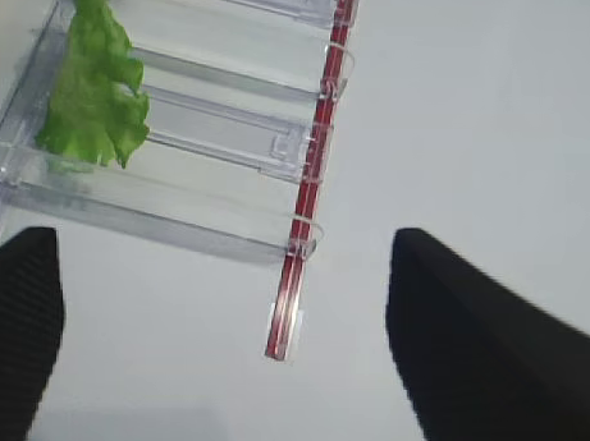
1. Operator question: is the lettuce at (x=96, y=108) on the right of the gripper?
No
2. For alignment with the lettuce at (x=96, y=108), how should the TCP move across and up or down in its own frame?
Left: 2.6 in, then down: 1.4 in
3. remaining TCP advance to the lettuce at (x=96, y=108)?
About 7.4 in
